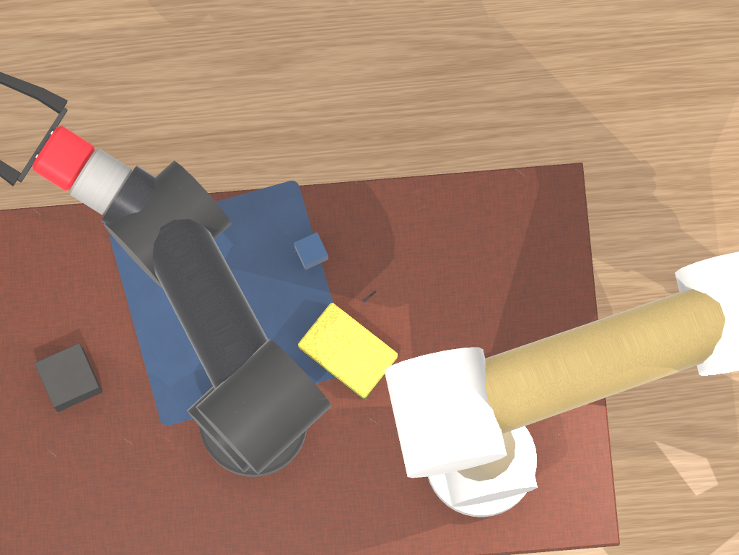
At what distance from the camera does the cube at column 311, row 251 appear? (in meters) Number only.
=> 3.67
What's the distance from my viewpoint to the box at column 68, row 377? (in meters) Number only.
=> 3.63
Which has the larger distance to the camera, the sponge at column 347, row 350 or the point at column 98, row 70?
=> point at column 98, row 70
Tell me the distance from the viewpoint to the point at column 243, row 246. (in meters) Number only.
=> 3.71
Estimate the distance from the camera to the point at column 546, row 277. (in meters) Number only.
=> 3.70
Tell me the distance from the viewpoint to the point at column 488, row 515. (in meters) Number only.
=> 3.63
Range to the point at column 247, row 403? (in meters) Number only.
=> 3.19
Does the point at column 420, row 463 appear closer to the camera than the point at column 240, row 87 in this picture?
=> Yes
